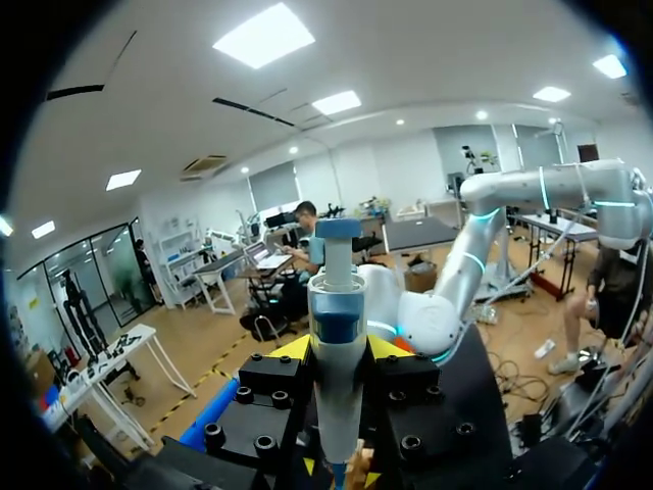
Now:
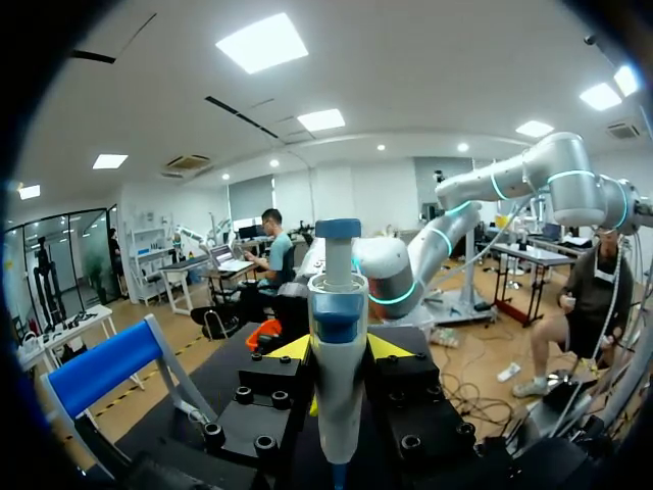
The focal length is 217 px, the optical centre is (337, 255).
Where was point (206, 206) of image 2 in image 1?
[229, 201]
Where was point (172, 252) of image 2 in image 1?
[203, 253]
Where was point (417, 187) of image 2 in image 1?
[441, 157]
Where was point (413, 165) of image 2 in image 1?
[434, 136]
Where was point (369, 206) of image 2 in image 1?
[395, 182]
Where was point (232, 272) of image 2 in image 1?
[272, 269]
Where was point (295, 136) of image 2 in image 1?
[311, 121]
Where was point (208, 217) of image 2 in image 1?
[236, 215]
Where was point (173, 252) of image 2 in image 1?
[204, 253]
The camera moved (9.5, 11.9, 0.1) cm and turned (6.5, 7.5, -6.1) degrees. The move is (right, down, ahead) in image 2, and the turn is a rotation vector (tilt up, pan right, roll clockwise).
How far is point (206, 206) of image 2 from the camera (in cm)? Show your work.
Match in image 1: (229, 201)
Lens distortion: too large to triangulate
Depth by eye ≈ 511.6 cm
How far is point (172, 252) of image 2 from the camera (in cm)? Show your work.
Match in image 1: (203, 253)
Lens distortion: too large to triangulate
Depth by eye ≈ 391.7 cm
